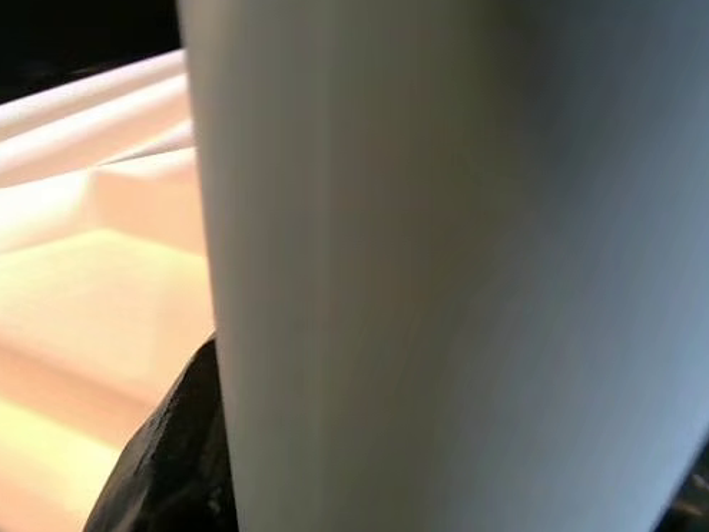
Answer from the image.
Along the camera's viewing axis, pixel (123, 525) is 6 cm out.
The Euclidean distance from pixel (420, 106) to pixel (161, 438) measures 4 cm.
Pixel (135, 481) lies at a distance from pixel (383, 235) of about 4 cm.
